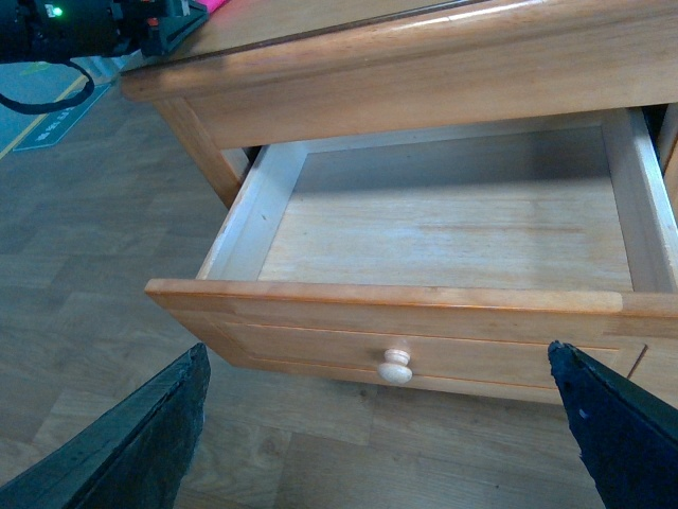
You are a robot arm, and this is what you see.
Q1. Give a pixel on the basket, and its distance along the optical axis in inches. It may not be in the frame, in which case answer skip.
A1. skip

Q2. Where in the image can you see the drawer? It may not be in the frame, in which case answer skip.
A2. (381,301)

